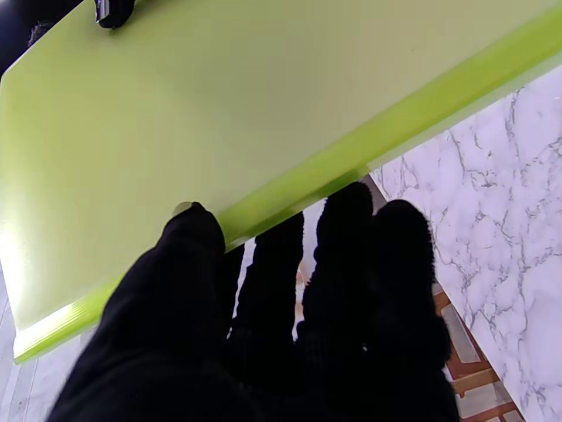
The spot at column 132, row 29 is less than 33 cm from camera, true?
Yes.
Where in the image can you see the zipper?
Zipper not visible.
